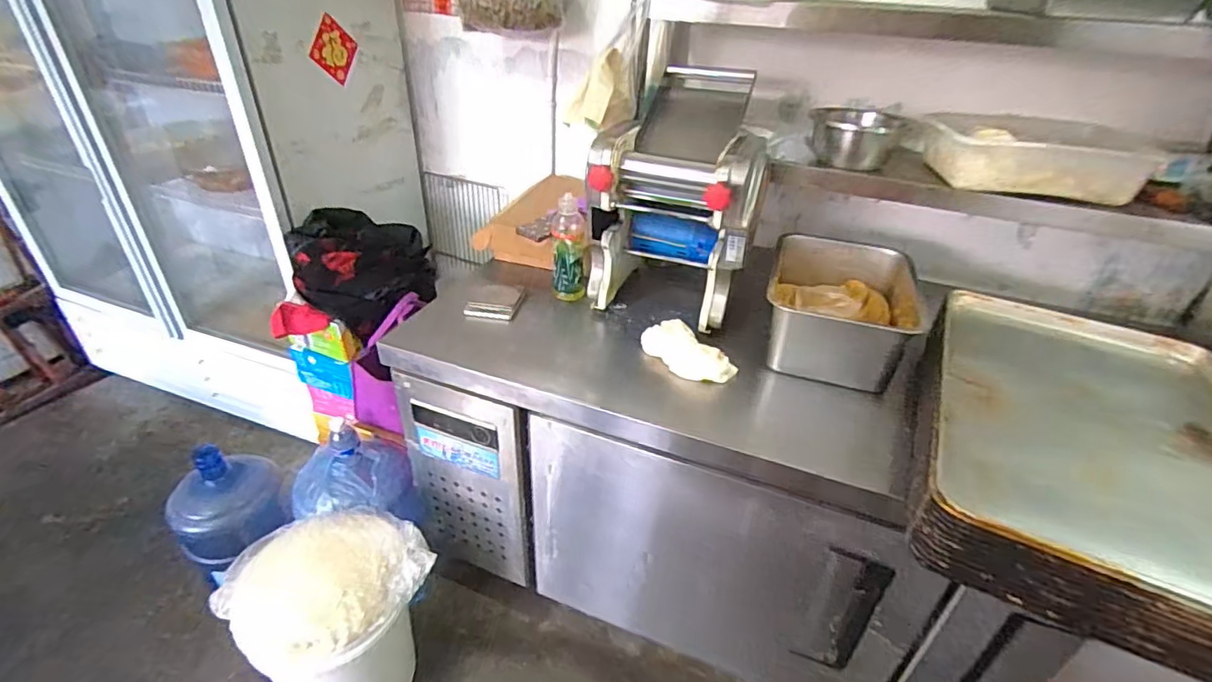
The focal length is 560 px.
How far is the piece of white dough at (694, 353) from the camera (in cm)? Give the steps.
Edges: (650, 326), (725, 382)
Real size ≈ 17.3 cm
Size in the image = √((725 - 650)² + (382 - 326)²) = 94 px
Distance = focal length × real size / size in the image = 560 × 17.3 / 94 = 103.1 cm
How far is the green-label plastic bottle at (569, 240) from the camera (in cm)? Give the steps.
Edges: (567, 192), (570, 302)
Real size ≈ 23.3 cm
Size in the image = √((570 - 567)² + (302 - 192)²) = 110 px
Distance = focal length × real size / size in the image = 560 × 23.3 / 110 = 118.6 cm
